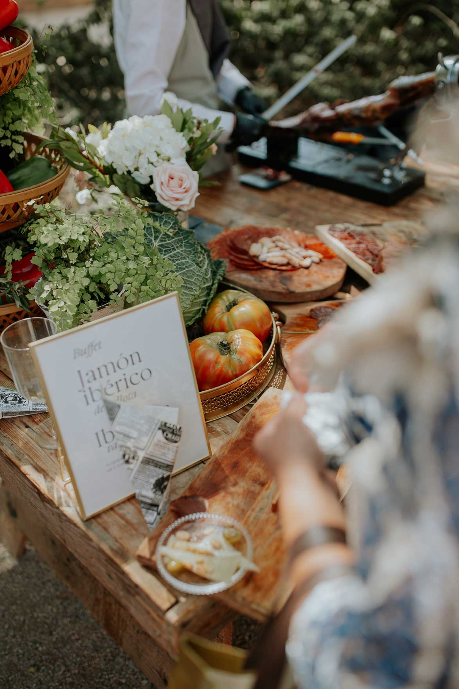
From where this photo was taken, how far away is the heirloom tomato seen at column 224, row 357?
117.7 cm.
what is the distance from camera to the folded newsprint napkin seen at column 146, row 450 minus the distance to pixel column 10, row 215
-19.0 cm.
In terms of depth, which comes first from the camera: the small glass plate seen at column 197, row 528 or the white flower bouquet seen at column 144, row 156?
The small glass plate.
